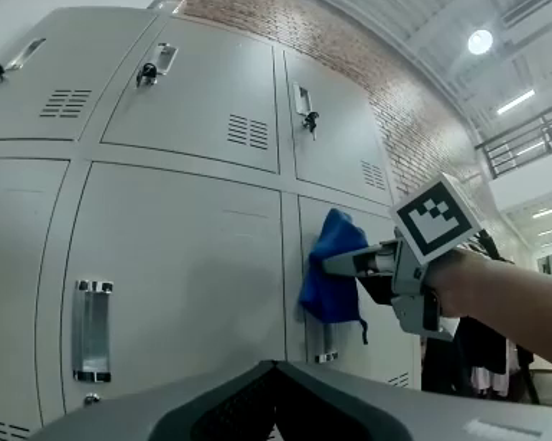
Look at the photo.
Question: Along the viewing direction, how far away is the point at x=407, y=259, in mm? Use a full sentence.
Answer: In this image, the depth of the point at x=407, y=259 is roughly 190 mm.

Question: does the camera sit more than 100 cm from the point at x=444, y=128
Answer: Yes.

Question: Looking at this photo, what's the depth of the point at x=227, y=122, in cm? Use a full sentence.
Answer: Seen from the camera, the point at x=227, y=122 lies at a depth of 34.5 cm.

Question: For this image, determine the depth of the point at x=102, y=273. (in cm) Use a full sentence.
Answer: The z-distance from the camera to the point at x=102, y=273 is 19.0 cm.

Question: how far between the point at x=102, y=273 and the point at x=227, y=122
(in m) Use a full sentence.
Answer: The point at x=102, y=273 and the point at x=227, y=122 sit about 0.282 m from each other.

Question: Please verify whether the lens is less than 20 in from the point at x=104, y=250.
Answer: Yes.

